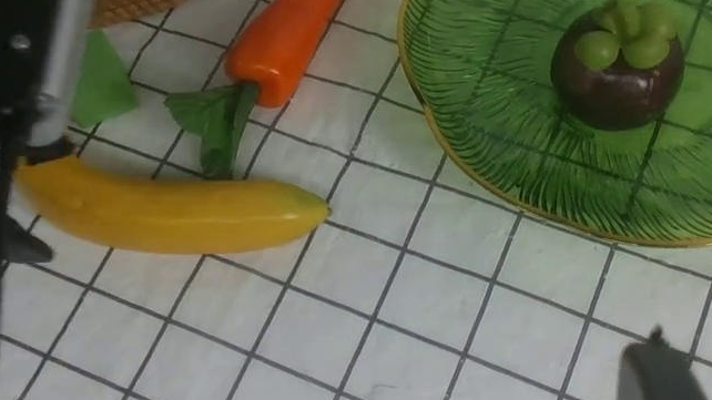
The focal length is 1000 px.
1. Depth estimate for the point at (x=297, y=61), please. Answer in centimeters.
54.2
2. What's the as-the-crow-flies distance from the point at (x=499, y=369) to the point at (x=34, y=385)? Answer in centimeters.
22.7
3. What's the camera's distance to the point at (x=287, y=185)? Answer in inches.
20.1
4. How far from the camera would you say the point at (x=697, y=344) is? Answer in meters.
0.469
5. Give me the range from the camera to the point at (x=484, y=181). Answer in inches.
18.8
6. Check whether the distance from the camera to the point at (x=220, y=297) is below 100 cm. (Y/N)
Y
